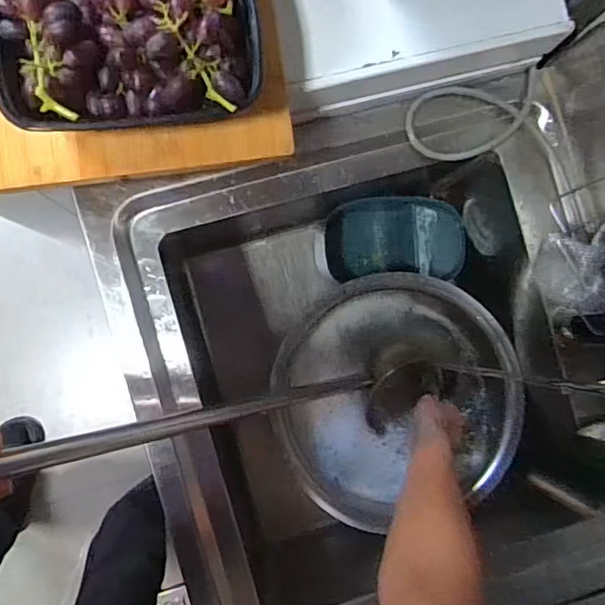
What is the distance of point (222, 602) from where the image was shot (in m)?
0.625

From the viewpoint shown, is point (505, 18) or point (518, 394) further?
point (518, 394)

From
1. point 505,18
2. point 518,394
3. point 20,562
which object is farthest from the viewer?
point 20,562

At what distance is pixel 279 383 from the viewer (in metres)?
0.775

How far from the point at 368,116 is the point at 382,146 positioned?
0.038m

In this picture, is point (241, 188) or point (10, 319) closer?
point (241, 188)

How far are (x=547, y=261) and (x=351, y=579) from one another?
1.789 ft

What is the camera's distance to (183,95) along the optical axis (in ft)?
1.464

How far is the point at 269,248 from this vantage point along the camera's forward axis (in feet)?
2.816

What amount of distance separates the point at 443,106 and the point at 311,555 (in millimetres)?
637

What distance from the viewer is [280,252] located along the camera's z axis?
2.826ft

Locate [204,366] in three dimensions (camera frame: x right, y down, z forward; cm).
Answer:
(-14.5, 9.4, 83.5)

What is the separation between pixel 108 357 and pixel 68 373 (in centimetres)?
11.2

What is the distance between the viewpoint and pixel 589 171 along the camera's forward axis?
2.178 ft

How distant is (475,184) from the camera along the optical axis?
2.487ft

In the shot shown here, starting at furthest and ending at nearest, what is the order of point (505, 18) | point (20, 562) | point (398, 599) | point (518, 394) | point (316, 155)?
point (20, 562) → point (518, 394) → point (316, 155) → point (505, 18) → point (398, 599)

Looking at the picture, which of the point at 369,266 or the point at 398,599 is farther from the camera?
the point at 369,266

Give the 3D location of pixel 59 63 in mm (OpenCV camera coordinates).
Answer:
(-185, -182, 430)

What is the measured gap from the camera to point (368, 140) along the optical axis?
653 millimetres

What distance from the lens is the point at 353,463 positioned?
0.822m

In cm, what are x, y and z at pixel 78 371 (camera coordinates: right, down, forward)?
(-56.8, 17.4, 142.9)

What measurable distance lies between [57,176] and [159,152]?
9.2 cm

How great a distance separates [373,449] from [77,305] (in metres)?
0.910
